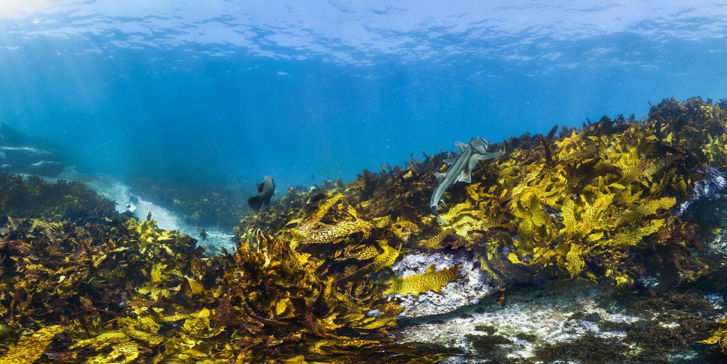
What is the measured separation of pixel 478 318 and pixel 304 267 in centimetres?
108

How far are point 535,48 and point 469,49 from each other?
19.5 feet

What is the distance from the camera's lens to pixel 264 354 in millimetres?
2145

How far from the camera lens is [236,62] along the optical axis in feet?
146

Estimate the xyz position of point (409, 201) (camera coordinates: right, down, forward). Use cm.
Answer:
(39, 16, 403)

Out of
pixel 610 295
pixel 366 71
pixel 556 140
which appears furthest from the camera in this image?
pixel 366 71

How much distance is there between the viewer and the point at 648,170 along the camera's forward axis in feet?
12.5

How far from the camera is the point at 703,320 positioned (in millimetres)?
2600

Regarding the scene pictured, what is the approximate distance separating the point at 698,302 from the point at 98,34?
41135 millimetres

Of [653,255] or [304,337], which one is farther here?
[653,255]

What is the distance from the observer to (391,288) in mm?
2828

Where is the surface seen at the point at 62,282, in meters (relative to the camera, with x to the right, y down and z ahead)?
(-2.28, 0.76, 3.04)

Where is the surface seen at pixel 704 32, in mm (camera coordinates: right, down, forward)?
(25586, -11514, 36468)

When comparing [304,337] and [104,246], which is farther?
[104,246]

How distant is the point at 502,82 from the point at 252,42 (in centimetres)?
3305

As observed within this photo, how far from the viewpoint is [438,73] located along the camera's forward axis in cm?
5230

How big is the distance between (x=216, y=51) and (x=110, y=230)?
39.4 meters

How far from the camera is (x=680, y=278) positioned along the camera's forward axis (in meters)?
3.01

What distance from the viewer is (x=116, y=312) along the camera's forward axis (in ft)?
9.48

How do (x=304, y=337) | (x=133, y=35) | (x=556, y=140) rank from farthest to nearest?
(x=133, y=35) → (x=556, y=140) → (x=304, y=337)

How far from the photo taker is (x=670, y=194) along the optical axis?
12.8ft

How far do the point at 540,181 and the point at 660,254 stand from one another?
0.84 metres

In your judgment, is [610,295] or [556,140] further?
[556,140]
